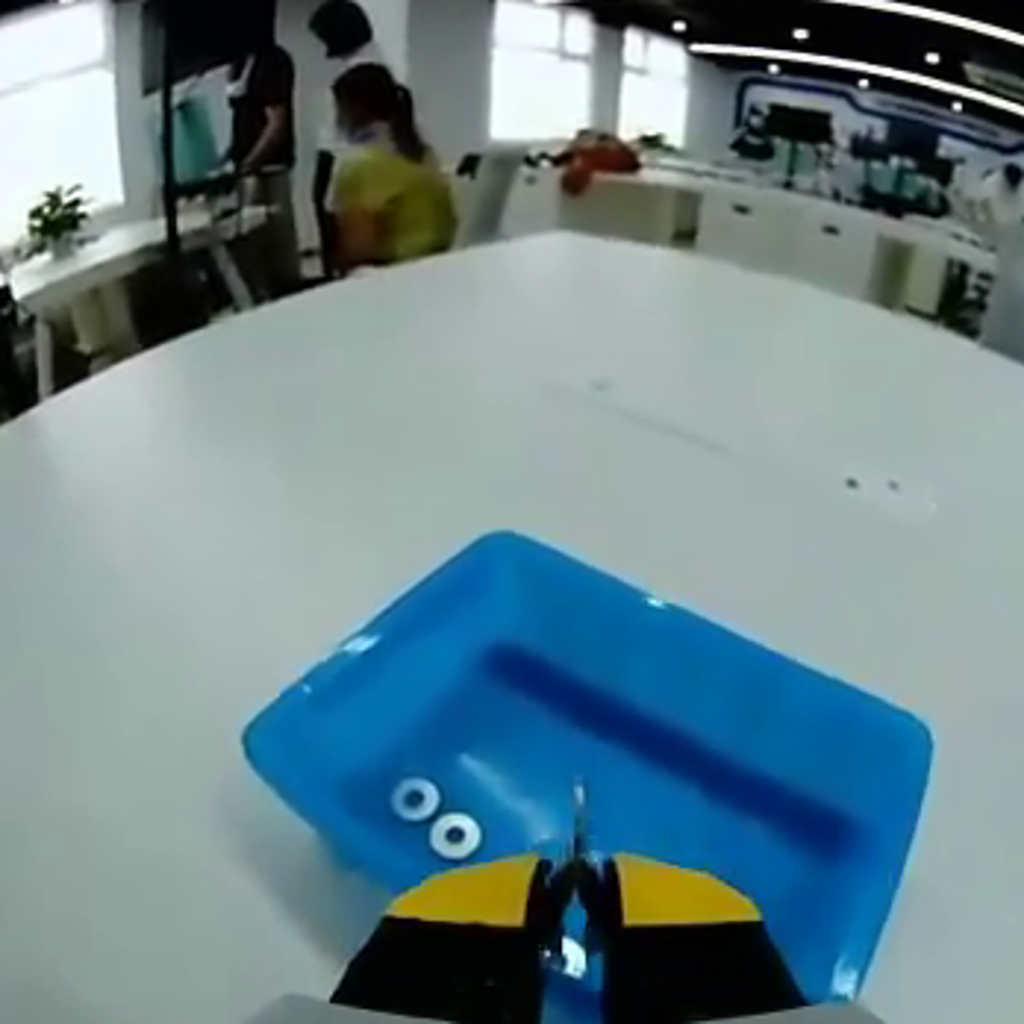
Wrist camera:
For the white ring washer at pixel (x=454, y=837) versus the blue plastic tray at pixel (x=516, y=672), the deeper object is the blue plastic tray.
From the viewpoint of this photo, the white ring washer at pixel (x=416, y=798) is 19 centimeters away.
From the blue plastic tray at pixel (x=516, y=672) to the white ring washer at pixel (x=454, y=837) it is 7 centimeters.
